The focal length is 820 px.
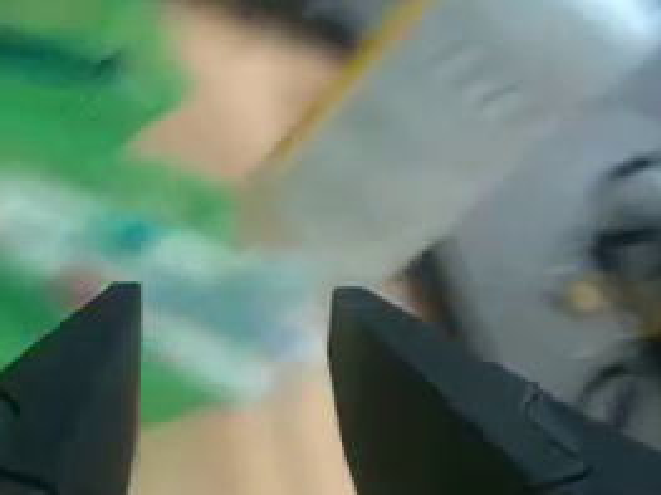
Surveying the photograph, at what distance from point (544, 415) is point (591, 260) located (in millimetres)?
2745

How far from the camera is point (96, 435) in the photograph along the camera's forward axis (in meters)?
0.073

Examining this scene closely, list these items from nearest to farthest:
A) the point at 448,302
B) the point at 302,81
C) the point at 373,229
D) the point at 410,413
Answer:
the point at 410,413, the point at 373,229, the point at 448,302, the point at 302,81

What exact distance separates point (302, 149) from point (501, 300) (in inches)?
73.99

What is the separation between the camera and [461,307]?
0.533 meters

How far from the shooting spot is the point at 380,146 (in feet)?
1.407

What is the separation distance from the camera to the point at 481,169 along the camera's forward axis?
429 millimetres

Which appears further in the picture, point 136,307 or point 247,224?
point 247,224

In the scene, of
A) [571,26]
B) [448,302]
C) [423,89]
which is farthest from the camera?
[448,302]

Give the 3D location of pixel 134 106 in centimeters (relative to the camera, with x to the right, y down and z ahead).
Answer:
(-9.9, -7.1, 40.1)

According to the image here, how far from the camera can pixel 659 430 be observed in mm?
2298

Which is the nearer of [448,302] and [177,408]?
[177,408]

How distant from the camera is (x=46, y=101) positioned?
37.3 centimetres

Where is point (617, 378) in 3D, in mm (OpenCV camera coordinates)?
(623, 285, 2003)

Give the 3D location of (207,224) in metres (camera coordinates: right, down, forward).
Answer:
(-0.058, -0.011, 0.378)

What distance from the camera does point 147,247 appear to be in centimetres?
33.0

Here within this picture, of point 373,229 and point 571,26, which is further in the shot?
point 373,229

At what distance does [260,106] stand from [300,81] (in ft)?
0.213

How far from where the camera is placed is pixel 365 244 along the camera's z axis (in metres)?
0.465

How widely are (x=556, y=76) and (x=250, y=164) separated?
19.8 centimetres

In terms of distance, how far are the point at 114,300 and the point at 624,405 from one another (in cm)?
192.2

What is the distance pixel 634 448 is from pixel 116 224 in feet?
0.935

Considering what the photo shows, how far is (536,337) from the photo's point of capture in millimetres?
2267
